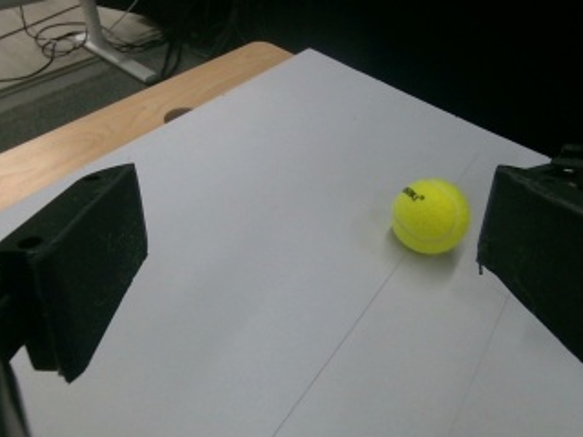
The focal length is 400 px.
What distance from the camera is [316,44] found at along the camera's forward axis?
4.671 feet

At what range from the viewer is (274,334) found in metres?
0.299

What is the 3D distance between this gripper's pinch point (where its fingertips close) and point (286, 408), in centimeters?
20.6

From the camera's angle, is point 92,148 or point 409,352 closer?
point 409,352

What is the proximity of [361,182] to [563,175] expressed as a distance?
0.602 feet

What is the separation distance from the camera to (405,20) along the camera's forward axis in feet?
3.731

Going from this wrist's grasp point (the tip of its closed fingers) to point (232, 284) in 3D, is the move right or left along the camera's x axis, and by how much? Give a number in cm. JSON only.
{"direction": "left", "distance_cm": 5.2}

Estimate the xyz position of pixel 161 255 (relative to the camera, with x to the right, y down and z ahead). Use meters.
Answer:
(-0.110, 0.032, 0.333)

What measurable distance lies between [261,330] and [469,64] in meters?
1.032

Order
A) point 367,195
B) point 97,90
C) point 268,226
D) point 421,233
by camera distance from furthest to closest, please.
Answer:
point 97,90, point 367,195, point 268,226, point 421,233

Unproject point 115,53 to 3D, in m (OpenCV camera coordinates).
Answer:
(-0.793, -0.744, 1.764)

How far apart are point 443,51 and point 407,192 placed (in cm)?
91.8

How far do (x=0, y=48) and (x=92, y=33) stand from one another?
16.82 inches

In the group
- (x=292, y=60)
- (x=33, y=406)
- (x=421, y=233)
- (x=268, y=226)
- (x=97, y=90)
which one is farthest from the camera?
(x=97, y=90)

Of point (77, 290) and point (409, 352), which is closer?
point (77, 290)

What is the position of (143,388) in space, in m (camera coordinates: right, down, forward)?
(-0.099, 0.113, 0.261)

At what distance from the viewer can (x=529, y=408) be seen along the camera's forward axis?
0.286 meters

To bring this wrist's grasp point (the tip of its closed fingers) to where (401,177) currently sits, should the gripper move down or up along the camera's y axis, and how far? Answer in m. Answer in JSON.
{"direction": "up", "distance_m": 0.041}

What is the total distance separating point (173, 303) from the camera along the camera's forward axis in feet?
1.000

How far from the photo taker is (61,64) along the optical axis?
173.0cm

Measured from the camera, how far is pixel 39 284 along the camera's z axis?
0.062 meters

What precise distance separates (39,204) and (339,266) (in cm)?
27.7

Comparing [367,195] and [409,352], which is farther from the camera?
[367,195]

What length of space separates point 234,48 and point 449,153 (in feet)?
4.134

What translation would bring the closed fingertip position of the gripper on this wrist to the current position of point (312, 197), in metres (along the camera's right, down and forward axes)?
(0.018, -0.017, 0.296)

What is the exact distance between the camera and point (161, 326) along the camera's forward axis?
29.1 centimetres

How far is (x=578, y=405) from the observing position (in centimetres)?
29.3
